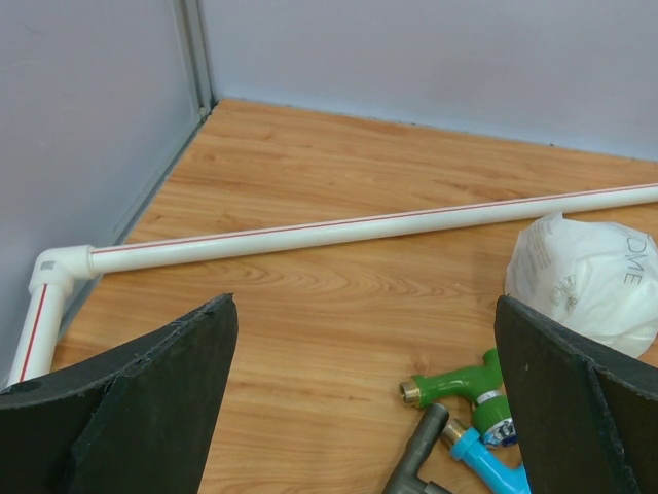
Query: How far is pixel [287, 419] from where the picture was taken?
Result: approximately 36.3 centimeters
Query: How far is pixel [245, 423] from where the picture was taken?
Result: approximately 36.0 centimeters
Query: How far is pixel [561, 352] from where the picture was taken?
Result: approximately 9.4 centimeters
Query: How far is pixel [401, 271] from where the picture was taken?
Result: approximately 47.5 centimeters
